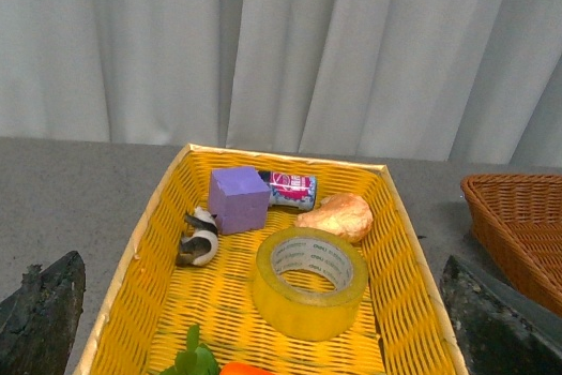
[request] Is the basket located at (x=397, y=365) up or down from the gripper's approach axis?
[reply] Go down.
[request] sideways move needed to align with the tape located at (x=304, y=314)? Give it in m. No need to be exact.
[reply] That's 0.07 m to the right.
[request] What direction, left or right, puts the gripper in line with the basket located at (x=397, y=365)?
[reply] Right, judging by the image.
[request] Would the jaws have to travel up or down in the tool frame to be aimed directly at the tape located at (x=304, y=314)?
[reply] Shift down.
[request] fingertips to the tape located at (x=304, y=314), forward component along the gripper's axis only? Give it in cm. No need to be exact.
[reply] About 20 cm.
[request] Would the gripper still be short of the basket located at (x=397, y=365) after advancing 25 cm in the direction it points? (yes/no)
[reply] no
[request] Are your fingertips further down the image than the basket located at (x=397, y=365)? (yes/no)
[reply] No.
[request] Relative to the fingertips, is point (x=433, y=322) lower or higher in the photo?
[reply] In the photo, point (x=433, y=322) appears lower than the fingertips.
